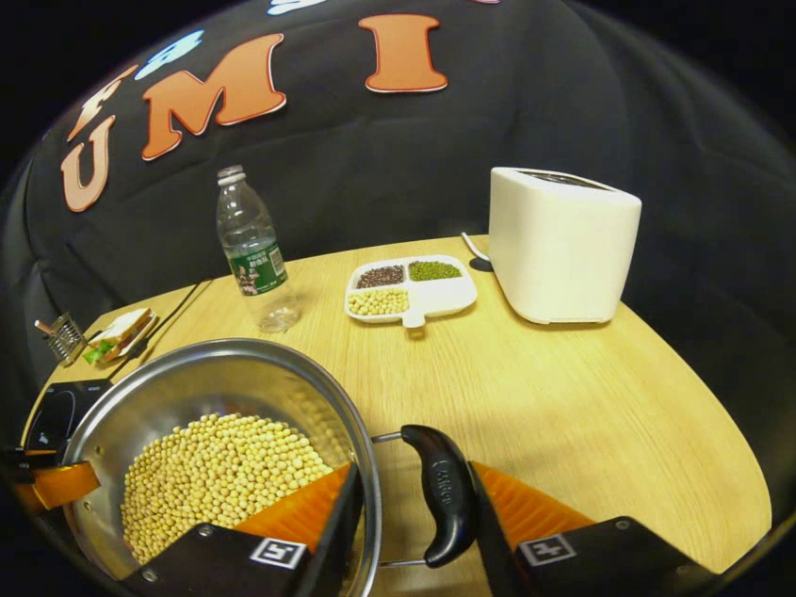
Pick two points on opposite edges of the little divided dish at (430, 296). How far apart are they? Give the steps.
Real span ≈ 15.6 cm
Edge pixels: (344, 299), (474, 285)
Span in the image = sqrt((474 - 344)^2 + (299 - 285)^2) = 131 px
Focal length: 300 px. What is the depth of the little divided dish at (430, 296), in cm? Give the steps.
Distance = focal length * real span / span in the image = 300 * 15.6 / 131 = 35.7 cm
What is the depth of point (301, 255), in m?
0.62
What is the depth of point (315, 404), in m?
0.17
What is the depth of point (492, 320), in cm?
32.4
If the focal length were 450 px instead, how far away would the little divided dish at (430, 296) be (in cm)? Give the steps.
Distance = focal length * real span / span in the image = 450 * 15.6 / 131 = 53.6 cm
